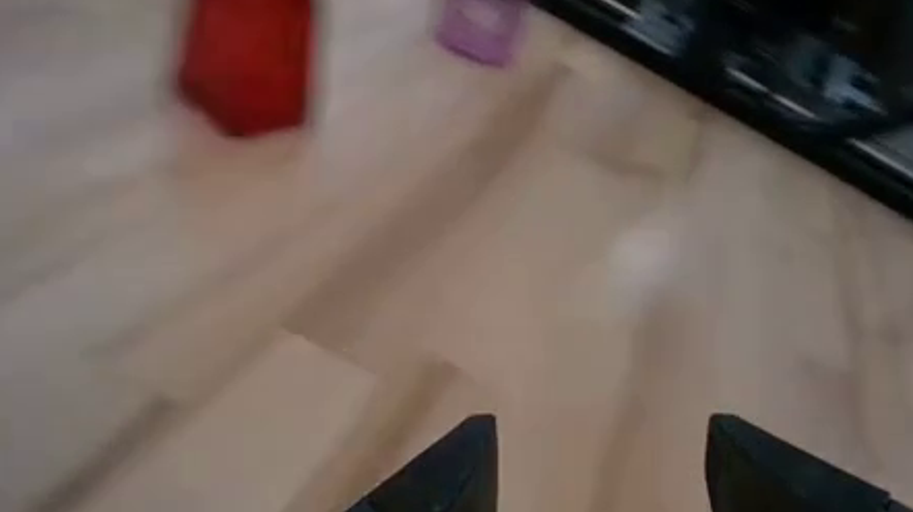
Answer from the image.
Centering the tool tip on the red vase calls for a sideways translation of 0.151m to the left.
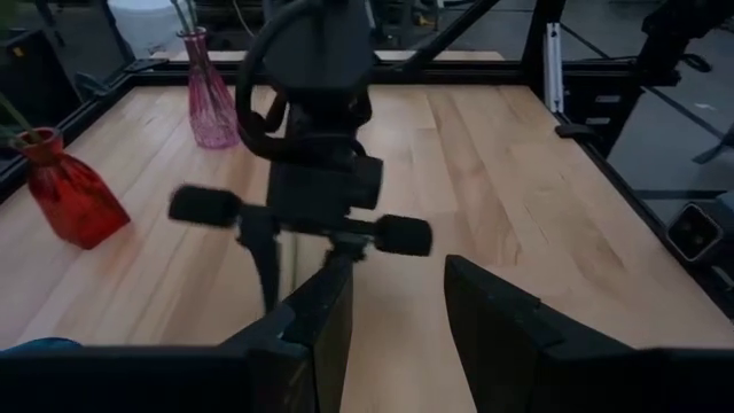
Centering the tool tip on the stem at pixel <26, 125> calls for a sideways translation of 0.312m to the left.
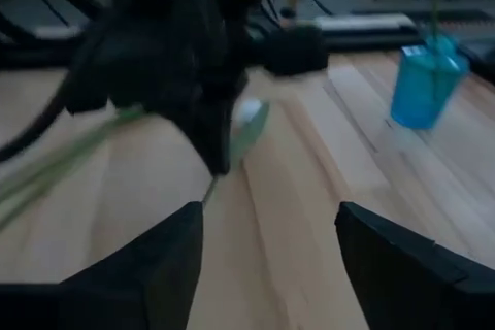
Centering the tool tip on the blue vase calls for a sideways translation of 0.192m to the right.
